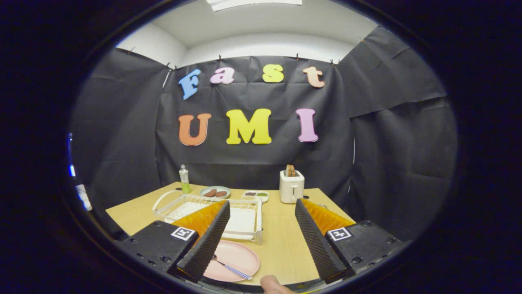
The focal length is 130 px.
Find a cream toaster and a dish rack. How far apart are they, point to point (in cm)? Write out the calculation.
Cream toaster: pixel (290, 183), depth ≈ 63.7 cm
Dish rack: pixel (243, 229), depth ≈ 39.2 cm
Difference across the image ≈ 25.1 cm
Depth difference = 63.7 - 39.2 = 24.5 cm
Straight-line distance = √(difference across the image² + depth difference²) = √(25.1² + 24.5²) = 35.1 cm
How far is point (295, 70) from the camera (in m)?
1.00
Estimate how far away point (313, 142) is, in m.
1.00
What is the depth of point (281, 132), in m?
1.00
